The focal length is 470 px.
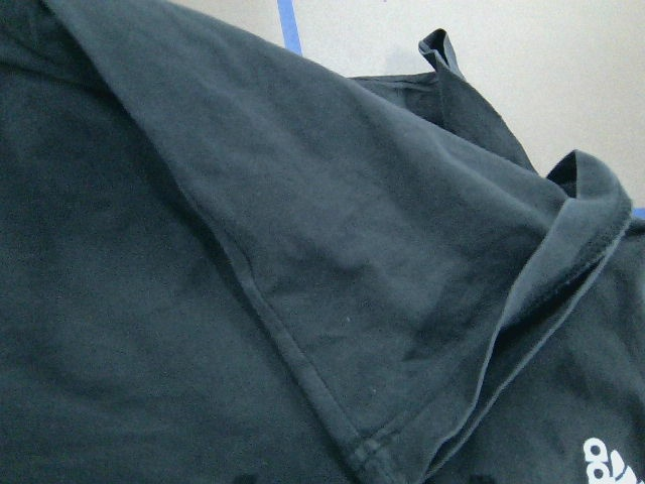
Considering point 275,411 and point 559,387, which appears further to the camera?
point 559,387

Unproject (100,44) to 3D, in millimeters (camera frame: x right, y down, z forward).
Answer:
(-77, -68, 161)

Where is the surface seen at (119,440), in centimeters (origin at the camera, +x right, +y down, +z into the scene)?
(-7.2, 7.0, 16.4)

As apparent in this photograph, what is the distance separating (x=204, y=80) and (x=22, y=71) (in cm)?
7.5

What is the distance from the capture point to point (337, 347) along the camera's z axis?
0.174 metres

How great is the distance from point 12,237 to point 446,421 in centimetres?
17.8

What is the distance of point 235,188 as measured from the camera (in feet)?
0.550

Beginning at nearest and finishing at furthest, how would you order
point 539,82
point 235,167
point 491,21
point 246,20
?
1. point 235,167
2. point 246,20
3. point 539,82
4. point 491,21

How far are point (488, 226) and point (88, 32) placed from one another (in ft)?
0.516

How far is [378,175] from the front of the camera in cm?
17.9

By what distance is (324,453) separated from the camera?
0.171 m

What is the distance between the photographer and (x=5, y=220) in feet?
0.602

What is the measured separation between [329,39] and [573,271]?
0.217 meters

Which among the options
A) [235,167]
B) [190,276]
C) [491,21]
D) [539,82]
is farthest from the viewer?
[491,21]

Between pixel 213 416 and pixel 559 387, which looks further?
pixel 559 387

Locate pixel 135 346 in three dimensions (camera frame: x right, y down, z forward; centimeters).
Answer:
(-7.1, 4.0, 17.6)

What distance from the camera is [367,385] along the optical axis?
170mm

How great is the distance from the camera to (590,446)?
191 mm

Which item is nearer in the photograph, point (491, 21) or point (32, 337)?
point (32, 337)

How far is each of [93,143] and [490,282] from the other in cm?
16.5

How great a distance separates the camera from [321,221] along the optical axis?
17.2 cm

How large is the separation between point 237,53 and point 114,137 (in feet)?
0.203

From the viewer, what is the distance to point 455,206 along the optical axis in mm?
174
